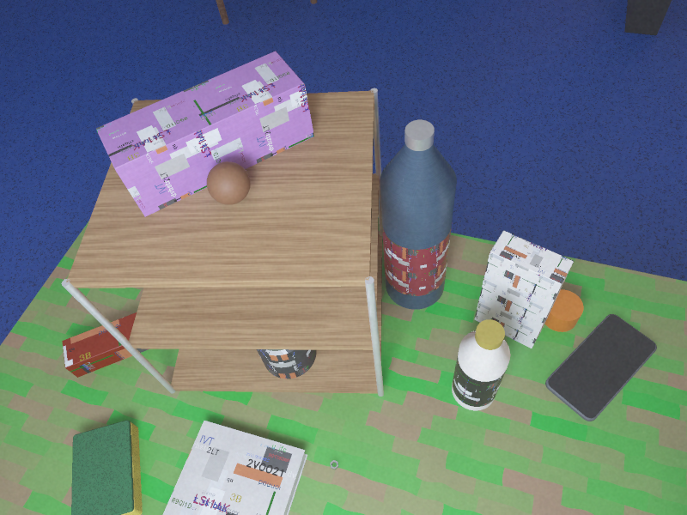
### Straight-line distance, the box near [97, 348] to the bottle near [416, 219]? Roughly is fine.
Roughly 0.5 m

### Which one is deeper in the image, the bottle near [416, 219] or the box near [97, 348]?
The box

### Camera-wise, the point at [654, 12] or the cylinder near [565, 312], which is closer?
The cylinder near [565, 312]

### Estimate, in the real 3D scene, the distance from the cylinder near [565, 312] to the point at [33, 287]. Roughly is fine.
Roughly 1.5 m

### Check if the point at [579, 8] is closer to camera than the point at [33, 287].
No

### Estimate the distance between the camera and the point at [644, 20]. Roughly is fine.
Roughly 2.0 m

